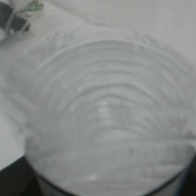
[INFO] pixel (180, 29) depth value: 37.1 centimetres
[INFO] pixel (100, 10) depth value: 48.0 centimetres
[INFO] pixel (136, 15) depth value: 42.0 centimetres
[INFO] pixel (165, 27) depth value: 38.8 centimetres
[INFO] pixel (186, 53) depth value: 38.4 centimetres
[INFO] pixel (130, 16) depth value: 43.0 centimetres
